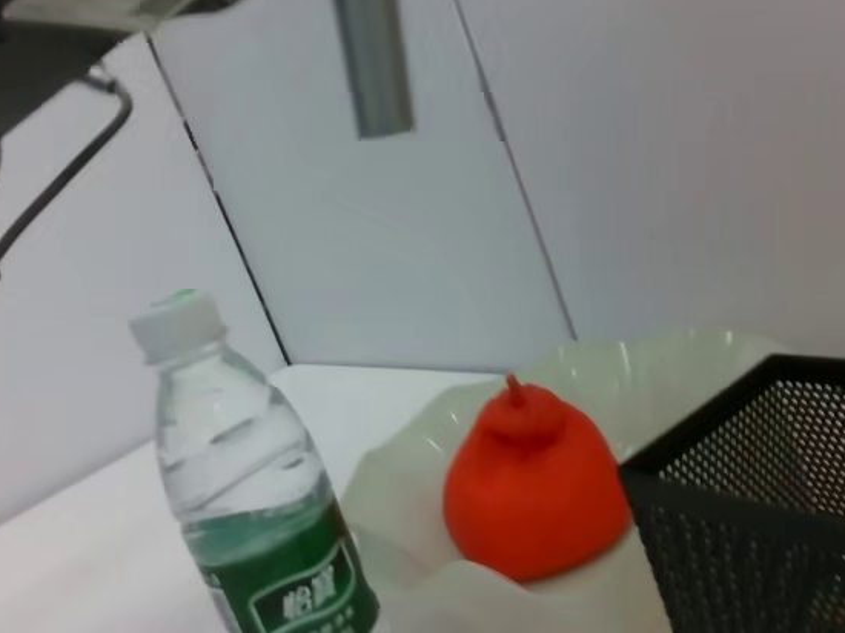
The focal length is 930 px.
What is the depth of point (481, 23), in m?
0.56
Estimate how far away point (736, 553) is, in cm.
22.3
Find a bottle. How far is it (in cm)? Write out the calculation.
Location: (248, 487)
Opposite edges: (171, 506), (314, 449)
Size in the image = sqrt((314 - 171)^2 + (506 - 449)^2) = 154 px
True size: about 5.7 cm
Depth = focal length * true size / size in the image = 930 * 5.7 / 154 = 34.4 cm
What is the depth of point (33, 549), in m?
0.69
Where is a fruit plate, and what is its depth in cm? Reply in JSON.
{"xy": [636, 387], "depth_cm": 48.9}
